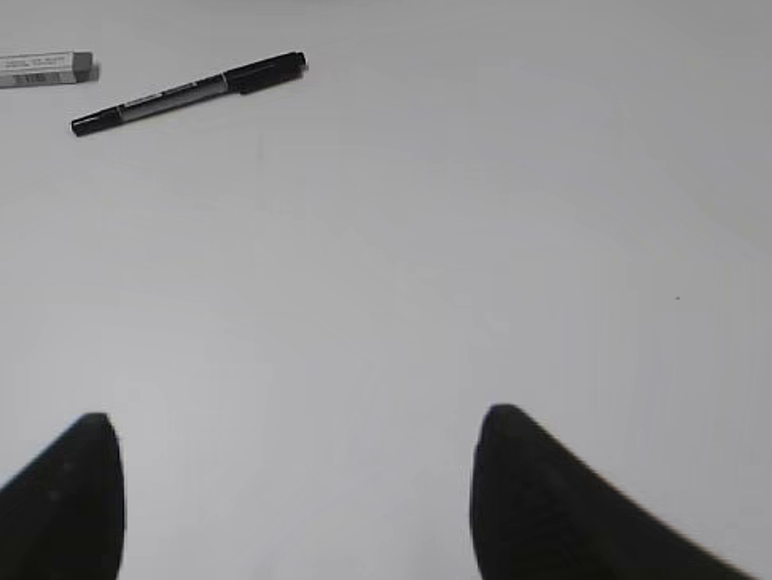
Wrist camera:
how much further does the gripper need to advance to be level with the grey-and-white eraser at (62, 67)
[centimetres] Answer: 37
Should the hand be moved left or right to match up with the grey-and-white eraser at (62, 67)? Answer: left
